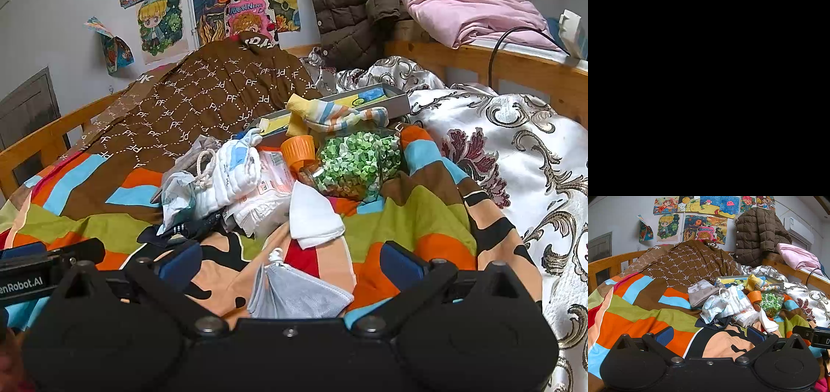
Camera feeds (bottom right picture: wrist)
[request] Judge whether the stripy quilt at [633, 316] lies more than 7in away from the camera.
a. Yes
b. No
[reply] a. Yes
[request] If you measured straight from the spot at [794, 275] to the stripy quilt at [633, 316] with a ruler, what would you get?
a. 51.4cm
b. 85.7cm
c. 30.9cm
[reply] b. 85.7cm
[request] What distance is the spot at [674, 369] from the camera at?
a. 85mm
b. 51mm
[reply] b. 51mm
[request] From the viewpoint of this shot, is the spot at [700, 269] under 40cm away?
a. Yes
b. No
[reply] b. No
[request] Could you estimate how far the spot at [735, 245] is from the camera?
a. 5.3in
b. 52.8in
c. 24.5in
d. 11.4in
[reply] b. 52.8in
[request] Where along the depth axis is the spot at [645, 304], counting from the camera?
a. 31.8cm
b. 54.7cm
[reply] a. 31.8cm
